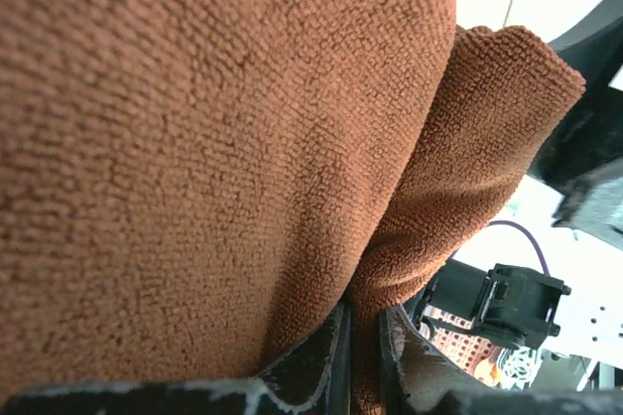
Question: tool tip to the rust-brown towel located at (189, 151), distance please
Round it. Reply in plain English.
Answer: The gap between the jaw tips and the rust-brown towel located at (189, 151) is about 4 inches.

